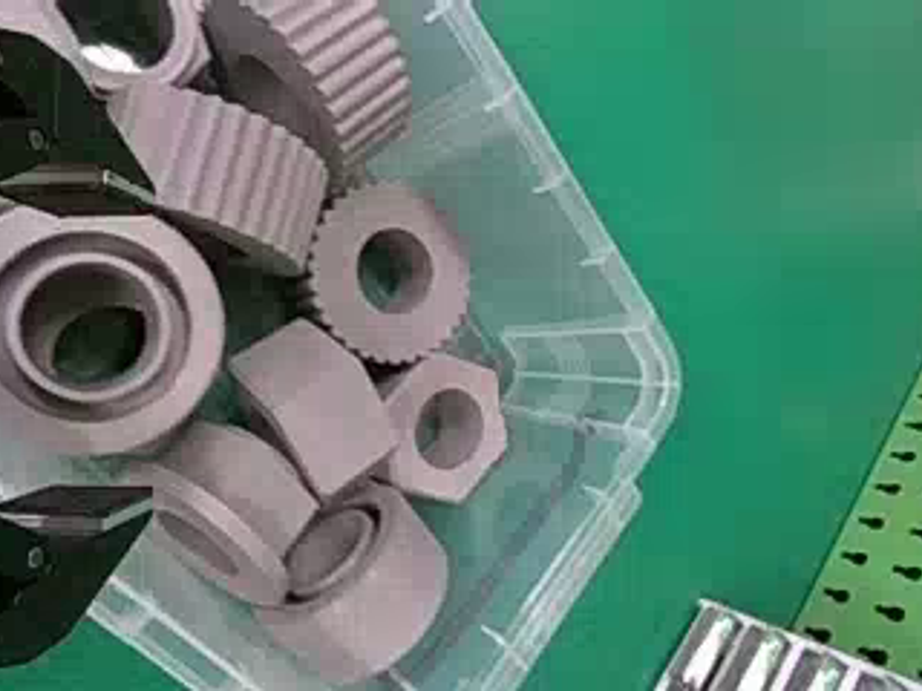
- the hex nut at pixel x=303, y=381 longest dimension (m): 0.085
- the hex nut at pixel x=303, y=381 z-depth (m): 0.299
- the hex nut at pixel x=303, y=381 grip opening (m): 0.051
